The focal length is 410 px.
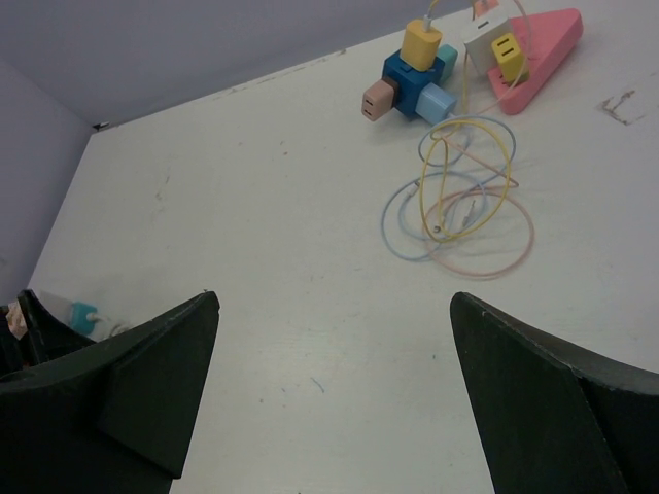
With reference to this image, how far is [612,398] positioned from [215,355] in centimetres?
52.9

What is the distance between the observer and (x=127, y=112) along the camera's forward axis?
939 millimetres

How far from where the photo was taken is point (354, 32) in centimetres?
70.4

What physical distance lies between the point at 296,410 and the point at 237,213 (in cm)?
31.7

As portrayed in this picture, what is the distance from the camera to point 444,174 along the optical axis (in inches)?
19.65

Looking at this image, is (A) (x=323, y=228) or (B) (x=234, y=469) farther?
(A) (x=323, y=228)

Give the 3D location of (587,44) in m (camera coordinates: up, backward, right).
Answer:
(0.265, -0.507, 0.317)

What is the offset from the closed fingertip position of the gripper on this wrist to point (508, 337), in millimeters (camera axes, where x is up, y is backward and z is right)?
(-3, 51, 43)

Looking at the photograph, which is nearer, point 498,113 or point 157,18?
point 498,113

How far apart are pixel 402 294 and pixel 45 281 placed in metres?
0.706

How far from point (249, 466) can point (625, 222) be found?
18.72 inches

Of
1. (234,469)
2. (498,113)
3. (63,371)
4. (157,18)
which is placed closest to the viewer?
(63,371)

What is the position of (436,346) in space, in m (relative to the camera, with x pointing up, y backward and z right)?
(-0.098, -0.426, 0.103)

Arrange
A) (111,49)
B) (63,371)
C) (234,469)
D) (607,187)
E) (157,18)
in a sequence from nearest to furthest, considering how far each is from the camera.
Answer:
(63,371), (607,187), (234,469), (157,18), (111,49)

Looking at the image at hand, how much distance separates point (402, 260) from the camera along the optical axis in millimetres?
484

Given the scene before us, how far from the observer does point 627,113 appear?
17.68 inches

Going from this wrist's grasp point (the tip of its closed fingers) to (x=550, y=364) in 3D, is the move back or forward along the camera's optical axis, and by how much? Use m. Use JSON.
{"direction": "back", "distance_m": 0.070}

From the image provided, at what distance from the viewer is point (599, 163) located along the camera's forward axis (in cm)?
43.7

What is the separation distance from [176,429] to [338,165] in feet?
1.683

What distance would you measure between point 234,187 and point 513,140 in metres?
0.420

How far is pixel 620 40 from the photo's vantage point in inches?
19.33

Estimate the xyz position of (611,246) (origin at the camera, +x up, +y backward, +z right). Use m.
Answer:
(0.007, -0.398, 0.271)

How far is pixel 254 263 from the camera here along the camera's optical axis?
1.886ft

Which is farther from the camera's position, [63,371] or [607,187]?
[607,187]

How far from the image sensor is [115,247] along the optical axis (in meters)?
0.725

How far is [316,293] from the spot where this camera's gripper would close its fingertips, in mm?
366

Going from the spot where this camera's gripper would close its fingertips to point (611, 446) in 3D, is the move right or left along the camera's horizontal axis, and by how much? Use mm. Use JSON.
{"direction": "right", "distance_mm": 44}
